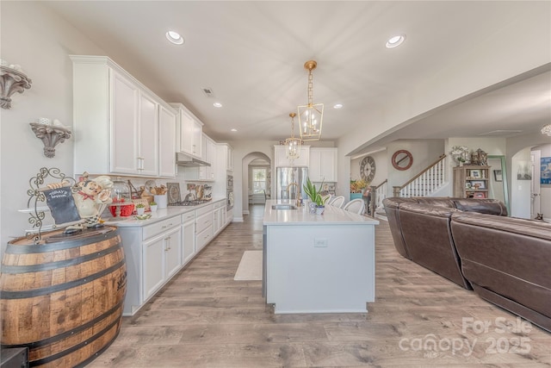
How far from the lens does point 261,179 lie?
37.0 feet

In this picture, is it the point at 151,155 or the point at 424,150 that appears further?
the point at 424,150

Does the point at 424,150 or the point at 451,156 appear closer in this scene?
the point at 451,156

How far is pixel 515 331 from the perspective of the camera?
63.3 inches

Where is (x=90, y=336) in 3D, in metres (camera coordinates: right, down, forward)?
(-1.22, 1.01, 1.29)

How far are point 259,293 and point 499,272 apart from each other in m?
2.28

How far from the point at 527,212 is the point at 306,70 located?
27.2 ft

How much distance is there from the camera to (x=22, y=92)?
4.73 feet

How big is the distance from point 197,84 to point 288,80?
1.34 metres

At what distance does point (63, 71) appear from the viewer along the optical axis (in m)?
1.75

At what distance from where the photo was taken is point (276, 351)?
56.9 inches

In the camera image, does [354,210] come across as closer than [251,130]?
Yes

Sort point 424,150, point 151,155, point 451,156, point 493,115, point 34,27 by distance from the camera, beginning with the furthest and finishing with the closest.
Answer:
point 424,150, point 451,156, point 493,115, point 151,155, point 34,27

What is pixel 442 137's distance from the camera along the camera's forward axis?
221 inches

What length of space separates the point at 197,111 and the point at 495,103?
17.5 ft

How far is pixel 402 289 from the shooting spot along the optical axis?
224 cm

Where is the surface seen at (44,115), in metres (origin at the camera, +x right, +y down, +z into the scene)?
(-1.91, -0.56, 1.61)

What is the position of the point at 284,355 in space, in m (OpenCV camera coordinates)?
(0.07, 1.24, 1.41)

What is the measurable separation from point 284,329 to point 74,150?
2.51 metres

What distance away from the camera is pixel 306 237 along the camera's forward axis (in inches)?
72.8

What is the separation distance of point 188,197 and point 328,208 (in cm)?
285

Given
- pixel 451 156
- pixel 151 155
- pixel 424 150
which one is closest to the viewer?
pixel 151 155

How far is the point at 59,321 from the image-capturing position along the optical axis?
115cm
